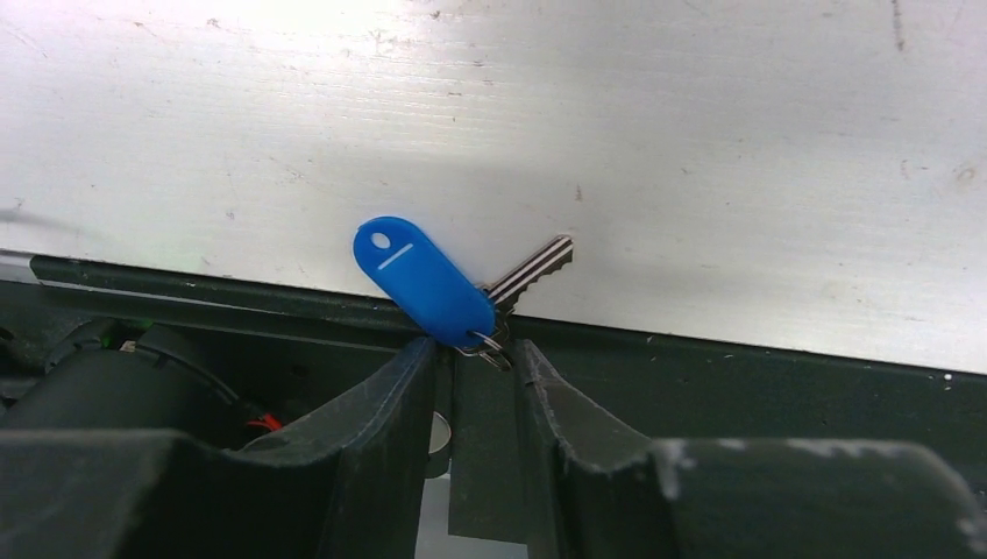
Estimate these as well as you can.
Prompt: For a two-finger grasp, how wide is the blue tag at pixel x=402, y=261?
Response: 1.9cm

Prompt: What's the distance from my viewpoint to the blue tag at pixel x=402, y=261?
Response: 13.7cm

